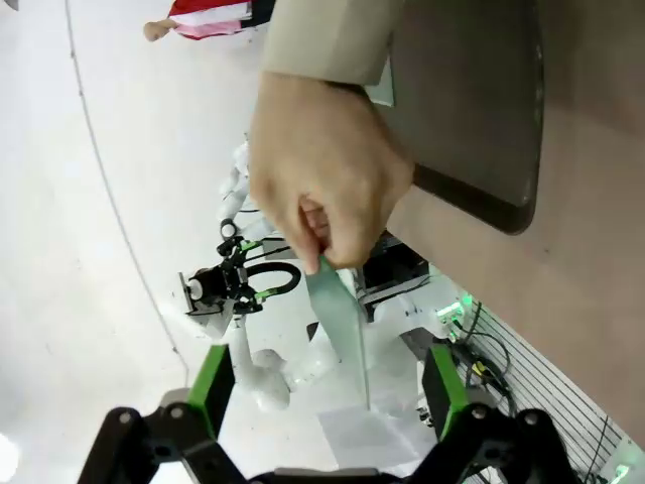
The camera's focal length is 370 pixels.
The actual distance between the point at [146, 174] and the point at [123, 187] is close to 24 centimeters.
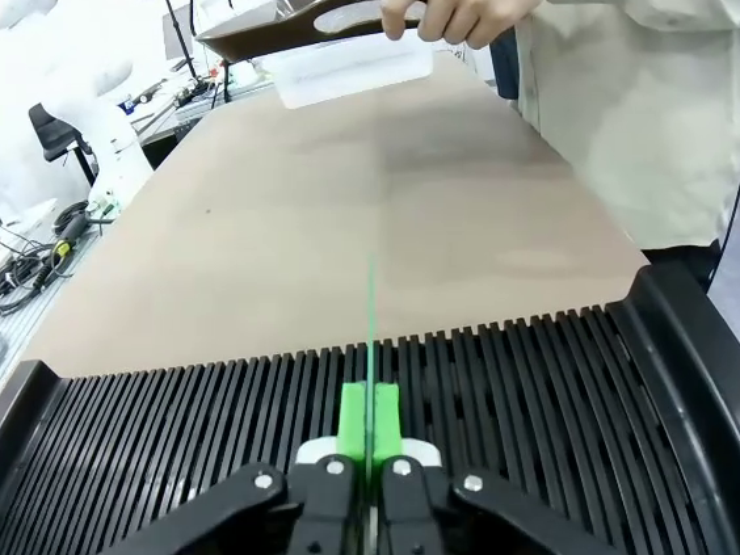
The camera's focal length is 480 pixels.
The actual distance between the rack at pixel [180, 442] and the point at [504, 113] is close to 56 centimeters.
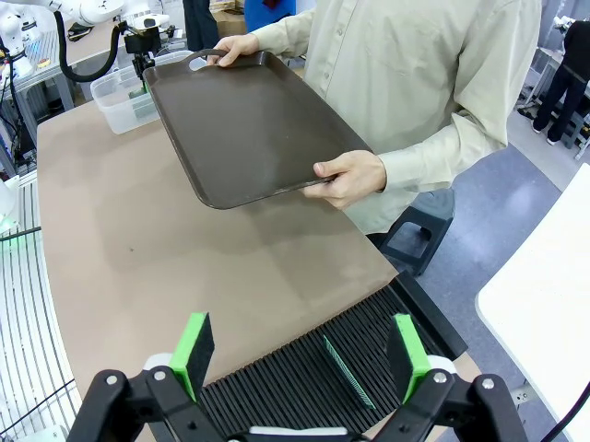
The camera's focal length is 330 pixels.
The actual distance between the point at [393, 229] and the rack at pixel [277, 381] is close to 117 centimeters.
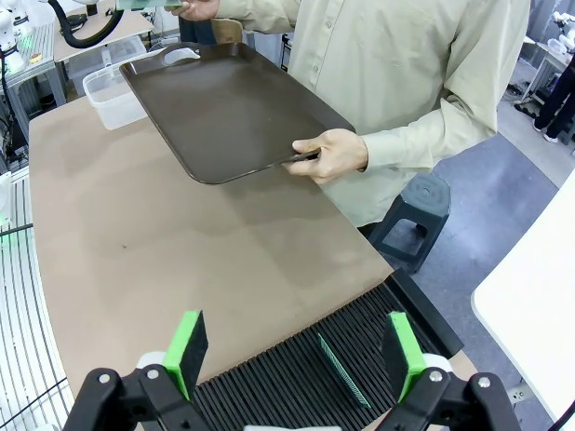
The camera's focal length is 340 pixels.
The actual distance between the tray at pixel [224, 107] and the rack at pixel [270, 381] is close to 46 centimeters.
